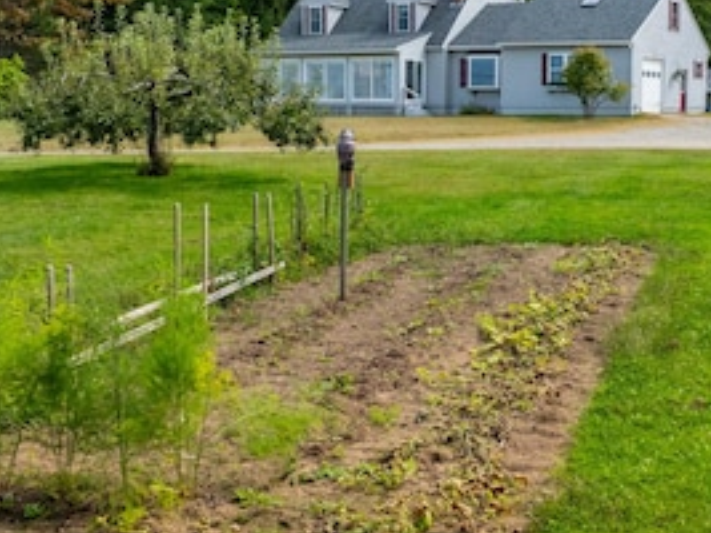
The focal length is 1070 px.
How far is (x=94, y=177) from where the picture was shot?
51.5 ft

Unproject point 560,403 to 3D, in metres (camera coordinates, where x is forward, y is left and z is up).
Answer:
(5.74, -1.11, -0.74)

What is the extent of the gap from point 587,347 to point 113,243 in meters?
5.42

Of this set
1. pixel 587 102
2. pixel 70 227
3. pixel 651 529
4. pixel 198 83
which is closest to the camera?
pixel 651 529

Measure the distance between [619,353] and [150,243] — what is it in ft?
17.8

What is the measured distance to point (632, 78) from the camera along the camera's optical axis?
3277 cm

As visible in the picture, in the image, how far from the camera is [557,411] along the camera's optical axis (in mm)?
5621

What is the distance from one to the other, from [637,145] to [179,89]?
10612mm

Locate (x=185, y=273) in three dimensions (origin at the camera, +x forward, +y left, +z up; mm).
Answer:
(9239, 1374, -45)

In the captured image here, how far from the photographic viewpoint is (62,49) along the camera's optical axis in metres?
14.8

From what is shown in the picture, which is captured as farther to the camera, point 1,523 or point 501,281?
point 501,281

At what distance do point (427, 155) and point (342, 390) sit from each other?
43.3ft

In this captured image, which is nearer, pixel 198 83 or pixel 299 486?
pixel 299 486

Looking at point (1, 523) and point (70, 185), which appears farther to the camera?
point (70, 185)

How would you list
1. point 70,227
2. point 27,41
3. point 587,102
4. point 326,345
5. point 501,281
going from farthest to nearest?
point 27,41 > point 587,102 > point 70,227 > point 501,281 > point 326,345

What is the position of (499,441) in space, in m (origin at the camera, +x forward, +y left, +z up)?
(5.16, -0.70, -0.84)

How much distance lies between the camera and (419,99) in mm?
37110

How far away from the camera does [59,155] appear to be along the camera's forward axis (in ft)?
64.9

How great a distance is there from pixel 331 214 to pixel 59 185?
5230mm

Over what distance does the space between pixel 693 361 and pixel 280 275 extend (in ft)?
12.5

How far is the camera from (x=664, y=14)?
113ft

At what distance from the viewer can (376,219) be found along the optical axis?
11691 mm

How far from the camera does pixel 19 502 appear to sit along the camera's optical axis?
4.71 metres
